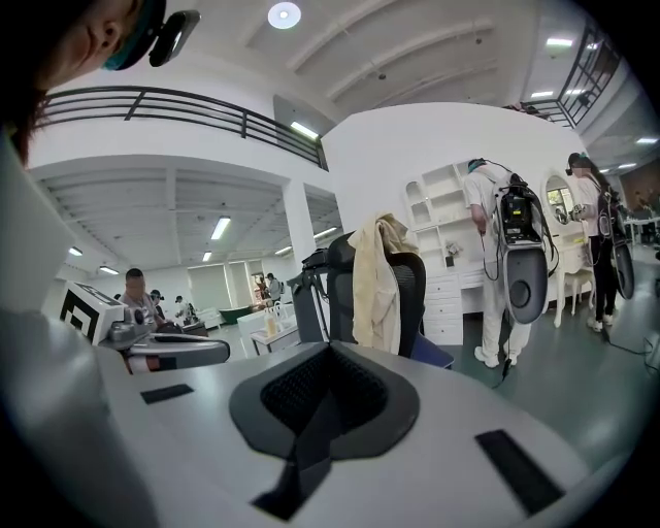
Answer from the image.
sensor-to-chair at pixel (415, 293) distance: 0.38 m.
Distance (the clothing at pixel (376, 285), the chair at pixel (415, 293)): 0.10 m.
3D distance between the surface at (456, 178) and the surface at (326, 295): 2.06 m.
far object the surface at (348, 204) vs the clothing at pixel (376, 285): The surface at (348, 204).
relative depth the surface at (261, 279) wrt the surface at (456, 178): 3.53 m.
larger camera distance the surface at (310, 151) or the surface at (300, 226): The surface at (310, 151).
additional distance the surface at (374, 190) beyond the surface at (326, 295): 1.01 m.
